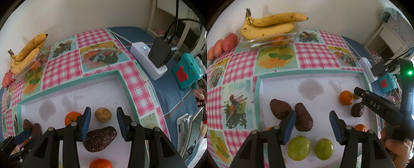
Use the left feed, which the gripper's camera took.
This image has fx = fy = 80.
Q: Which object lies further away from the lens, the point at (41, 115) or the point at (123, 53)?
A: point at (123, 53)
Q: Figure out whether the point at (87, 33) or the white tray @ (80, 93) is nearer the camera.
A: white tray @ (80, 93)
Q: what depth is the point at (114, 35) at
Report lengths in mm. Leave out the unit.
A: 248
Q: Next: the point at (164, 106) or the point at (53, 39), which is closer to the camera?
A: point at (164, 106)
